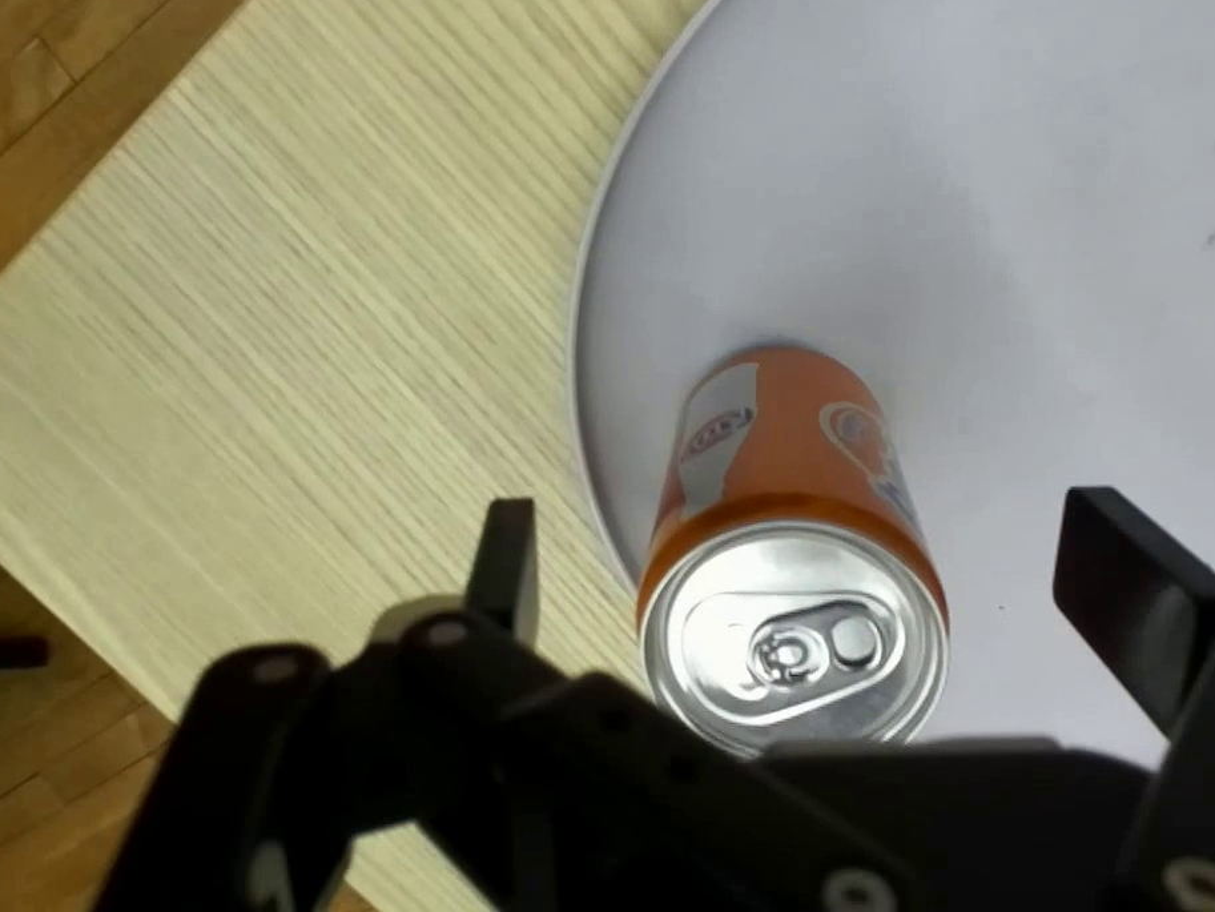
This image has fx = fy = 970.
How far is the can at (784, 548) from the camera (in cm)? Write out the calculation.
True span: about 4.9 cm
Edge pixels: (649, 561), (921, 535)
Apparent span = sqrt((921 - 649)^2 + (561 - 535)^2) = 273 px
Distance from the camera = focal length * true span / apparent span = 970 * 4.9 / 273 = 17.4 cm
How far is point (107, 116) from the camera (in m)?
0.99
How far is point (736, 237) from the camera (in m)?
0.25
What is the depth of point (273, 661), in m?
0.11
